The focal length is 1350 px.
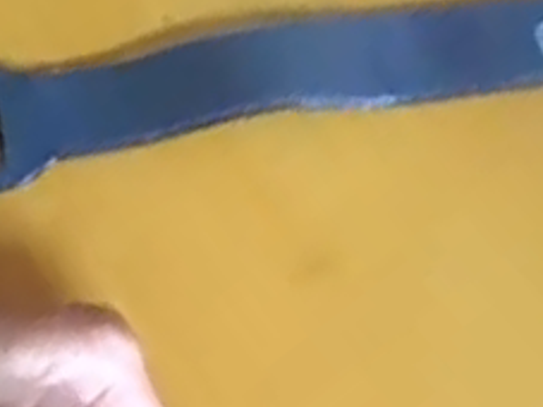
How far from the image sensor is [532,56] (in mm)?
301

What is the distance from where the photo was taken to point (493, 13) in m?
0.302

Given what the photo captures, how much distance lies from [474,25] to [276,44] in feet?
0.146

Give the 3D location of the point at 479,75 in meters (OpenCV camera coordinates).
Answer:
(0.045, -0.028, 0.300)

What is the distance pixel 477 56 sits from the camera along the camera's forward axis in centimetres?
30.0

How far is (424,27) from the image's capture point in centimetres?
29.9

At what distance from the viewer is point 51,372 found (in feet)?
0.785

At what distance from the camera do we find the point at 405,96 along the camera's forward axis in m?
0.297

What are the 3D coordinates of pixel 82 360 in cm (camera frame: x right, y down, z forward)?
(-3.4, 2.8, 24.2)

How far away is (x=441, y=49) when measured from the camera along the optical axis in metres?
0.299

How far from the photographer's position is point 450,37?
0.300 meters

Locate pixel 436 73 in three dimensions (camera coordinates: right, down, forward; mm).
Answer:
(36, -28, 298)

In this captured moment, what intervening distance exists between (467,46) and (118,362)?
10.9 cm

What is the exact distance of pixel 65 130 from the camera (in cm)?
28.7

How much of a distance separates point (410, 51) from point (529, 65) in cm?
2.7
